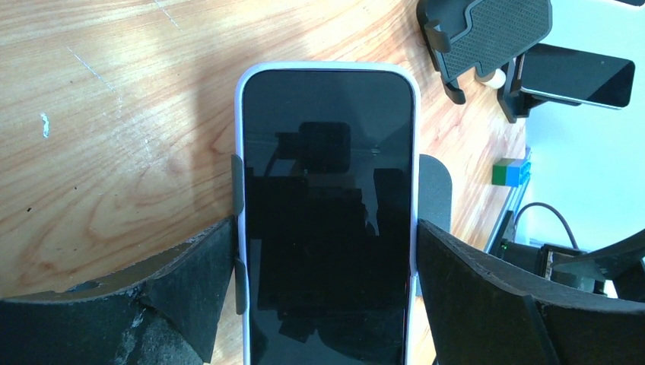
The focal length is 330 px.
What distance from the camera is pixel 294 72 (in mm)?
125

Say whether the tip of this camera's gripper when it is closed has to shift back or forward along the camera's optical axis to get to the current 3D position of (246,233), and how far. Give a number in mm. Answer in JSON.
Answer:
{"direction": "back", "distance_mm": 19}

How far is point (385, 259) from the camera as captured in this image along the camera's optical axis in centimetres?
13.6

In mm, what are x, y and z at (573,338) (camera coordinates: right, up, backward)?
(42, -26, -55)

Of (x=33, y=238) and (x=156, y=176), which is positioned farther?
(x=156, y=176)

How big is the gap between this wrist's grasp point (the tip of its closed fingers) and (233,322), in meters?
0.07

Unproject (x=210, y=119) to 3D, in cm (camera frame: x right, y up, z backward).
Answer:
(-5.1, 2.9, -14.2)

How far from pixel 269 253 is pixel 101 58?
0.09 metres

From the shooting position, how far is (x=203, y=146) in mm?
142

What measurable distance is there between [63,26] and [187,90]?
0.138 feet

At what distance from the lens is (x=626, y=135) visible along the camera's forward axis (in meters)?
0.63

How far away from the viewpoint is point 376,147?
0.431 feet

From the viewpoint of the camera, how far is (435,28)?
238 millimetres

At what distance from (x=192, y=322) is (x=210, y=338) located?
0.02 meters

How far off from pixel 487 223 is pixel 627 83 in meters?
0.26

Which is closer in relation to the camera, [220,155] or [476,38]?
[220,155]

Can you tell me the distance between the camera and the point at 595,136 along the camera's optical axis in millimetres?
660

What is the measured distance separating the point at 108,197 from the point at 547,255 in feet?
1.94

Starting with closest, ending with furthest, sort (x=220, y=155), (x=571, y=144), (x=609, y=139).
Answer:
(x=220, y=155) < (x=609, y=139) < (x=571, y=144)

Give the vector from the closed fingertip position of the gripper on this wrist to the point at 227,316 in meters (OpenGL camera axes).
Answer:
(-0.049, -0.048, -0.013)

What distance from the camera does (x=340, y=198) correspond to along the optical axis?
5.19 inches

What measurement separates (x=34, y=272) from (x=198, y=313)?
5.4cm

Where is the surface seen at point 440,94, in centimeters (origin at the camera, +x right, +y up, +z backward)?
(11.1, 9.0, -32.4)

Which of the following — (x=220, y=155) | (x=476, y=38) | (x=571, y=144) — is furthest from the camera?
(x=571, y=144)

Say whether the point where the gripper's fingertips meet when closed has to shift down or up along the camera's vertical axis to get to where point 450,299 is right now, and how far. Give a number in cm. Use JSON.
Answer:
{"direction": "down", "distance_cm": 2.0}

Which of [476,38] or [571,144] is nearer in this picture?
[476,38]

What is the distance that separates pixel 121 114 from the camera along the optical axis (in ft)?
0.38
